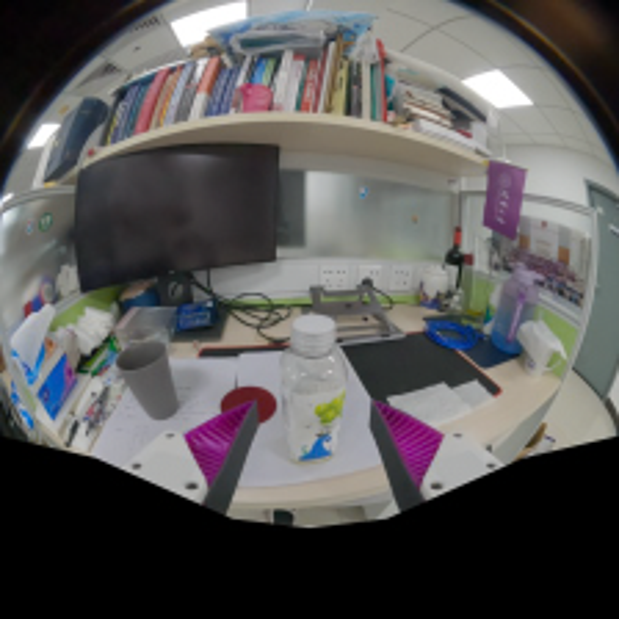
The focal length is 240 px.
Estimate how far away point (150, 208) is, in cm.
43.7
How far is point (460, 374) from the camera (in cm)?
40.7
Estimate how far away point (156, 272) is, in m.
0.501
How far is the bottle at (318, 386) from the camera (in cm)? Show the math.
Real size ≈ 5.1 cm
Edges: (283, 386), (344, 386)
Apparent size = 344 - 283 = 61 px
Depth = focal length · real size / apparent size = 240 · 5.1 / 61 = 20.1 cm
